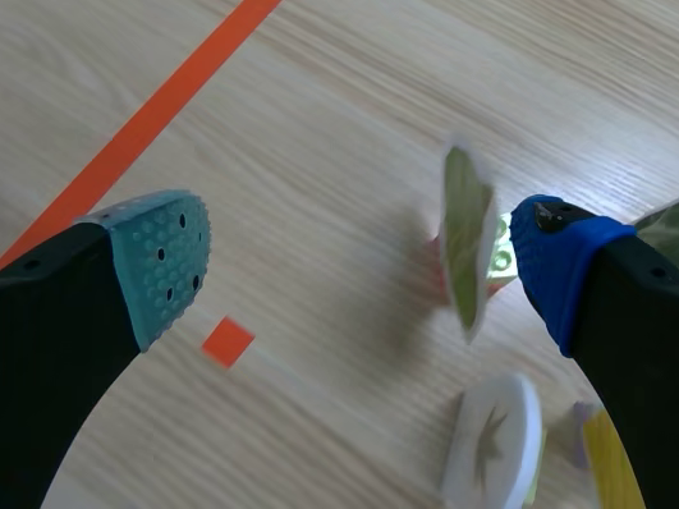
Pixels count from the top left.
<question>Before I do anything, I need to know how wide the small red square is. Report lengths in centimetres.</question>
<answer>1.8</answer>
